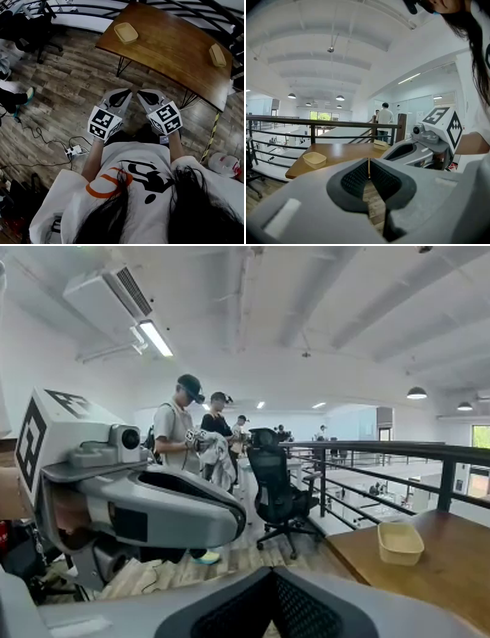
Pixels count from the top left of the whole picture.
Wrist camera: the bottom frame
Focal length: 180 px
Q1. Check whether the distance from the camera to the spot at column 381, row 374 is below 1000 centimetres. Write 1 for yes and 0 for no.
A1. 1

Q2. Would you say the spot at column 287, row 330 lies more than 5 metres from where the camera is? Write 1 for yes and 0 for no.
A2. 0

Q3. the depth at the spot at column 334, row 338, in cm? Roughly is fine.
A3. 371 centimetres.

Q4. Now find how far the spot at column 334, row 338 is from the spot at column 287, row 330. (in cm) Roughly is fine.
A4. 111 centimetres.

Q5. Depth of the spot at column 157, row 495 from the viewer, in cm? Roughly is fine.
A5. 10 centimetres.

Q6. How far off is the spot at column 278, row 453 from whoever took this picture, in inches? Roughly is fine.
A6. 54 inches.

